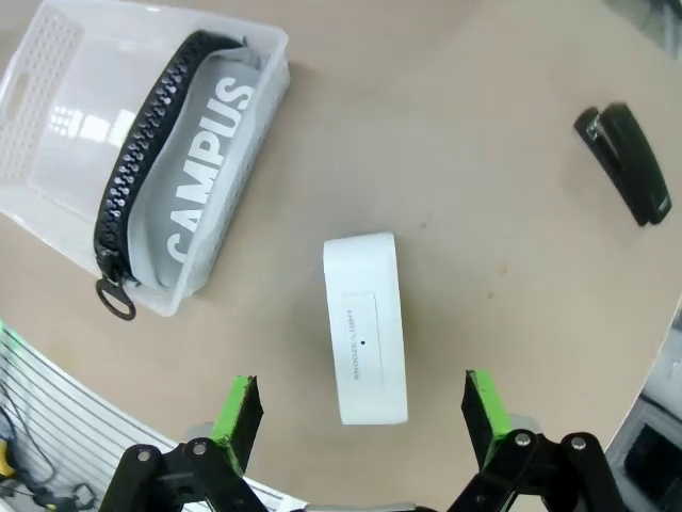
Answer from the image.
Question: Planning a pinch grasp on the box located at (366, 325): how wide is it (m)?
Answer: 0.046 m

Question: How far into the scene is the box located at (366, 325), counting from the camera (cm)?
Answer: Depth: 24.6 cm.

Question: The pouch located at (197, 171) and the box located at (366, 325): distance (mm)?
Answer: I get 167 mm.

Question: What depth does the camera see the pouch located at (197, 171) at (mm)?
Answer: Somewhere near 271 mm.

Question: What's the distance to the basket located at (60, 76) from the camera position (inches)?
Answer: I'd say 12.1 in.

